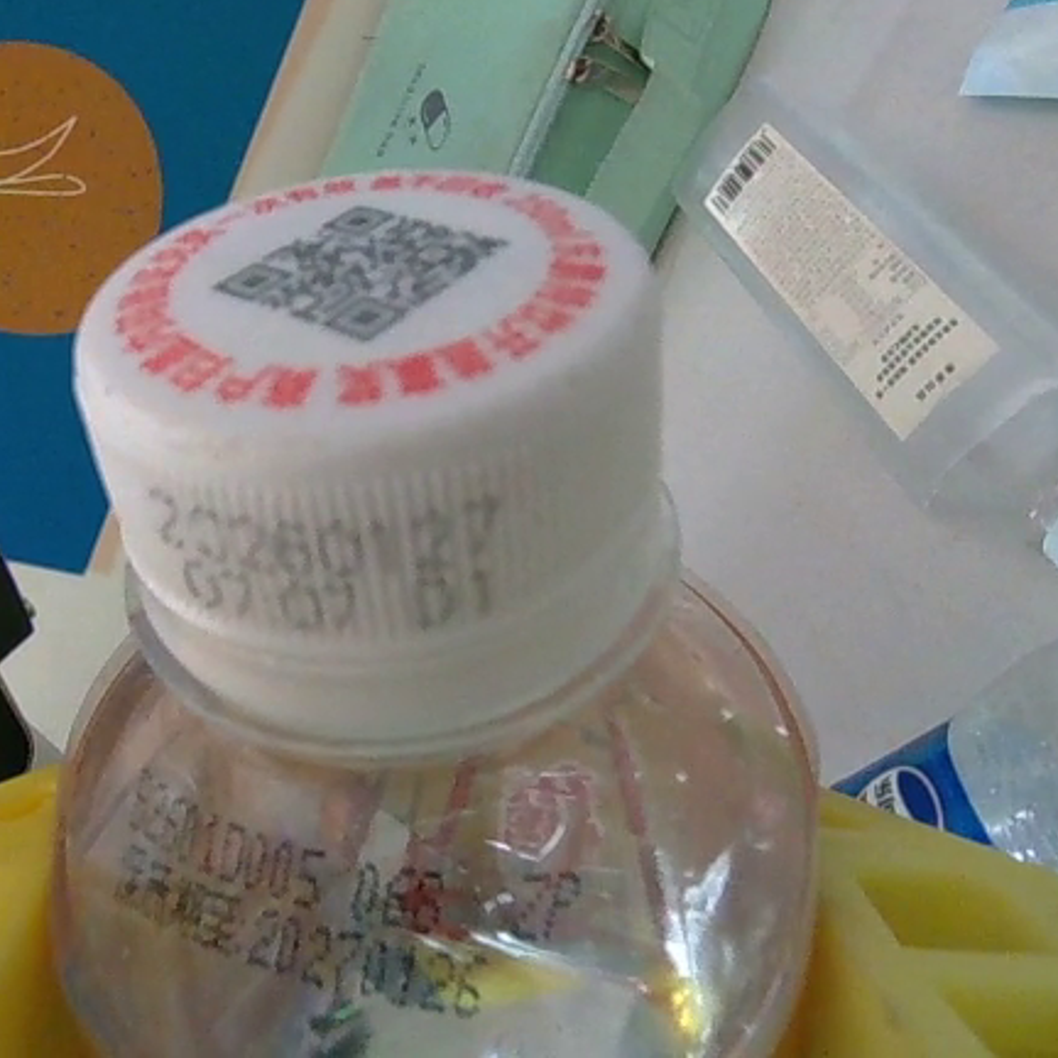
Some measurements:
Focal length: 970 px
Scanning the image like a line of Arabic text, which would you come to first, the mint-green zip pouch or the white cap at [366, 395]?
the mint-green zip pouch
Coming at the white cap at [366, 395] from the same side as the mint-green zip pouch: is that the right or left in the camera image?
right
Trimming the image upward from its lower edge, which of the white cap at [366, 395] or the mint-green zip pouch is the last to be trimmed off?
the mint-green zip pouch
